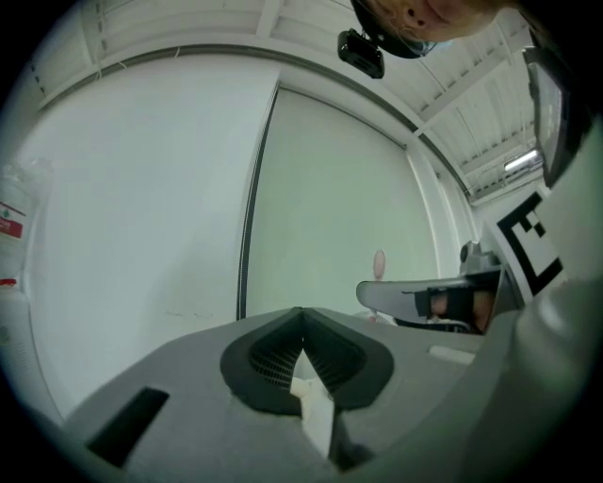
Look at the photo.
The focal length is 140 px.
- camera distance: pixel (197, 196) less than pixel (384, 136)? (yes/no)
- Yes
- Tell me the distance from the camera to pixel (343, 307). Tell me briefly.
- Somewhere near 54.7 centimeters.
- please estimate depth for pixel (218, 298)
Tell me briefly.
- About 27.2 centimeters from the camera.
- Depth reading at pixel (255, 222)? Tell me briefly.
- 50.5 centimeters from the camera.
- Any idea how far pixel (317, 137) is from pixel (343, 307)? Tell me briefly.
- Somewhere around 92.6 centimeters.
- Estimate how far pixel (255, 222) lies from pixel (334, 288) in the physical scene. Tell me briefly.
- Somewhere around 40.4 centimeters.
